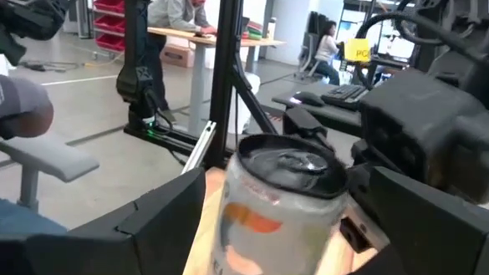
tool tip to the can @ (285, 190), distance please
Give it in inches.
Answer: 0.3 inches
